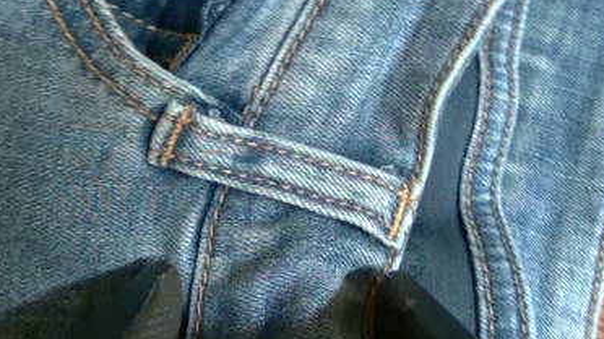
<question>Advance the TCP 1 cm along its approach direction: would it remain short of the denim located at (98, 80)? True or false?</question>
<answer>True</answer>
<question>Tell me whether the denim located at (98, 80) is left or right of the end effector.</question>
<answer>Looks like left.</answer>
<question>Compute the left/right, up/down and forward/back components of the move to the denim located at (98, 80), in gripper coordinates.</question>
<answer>Shift 3.5 cm left, 3.2 cm up and 2.2 cm forward.</answer>
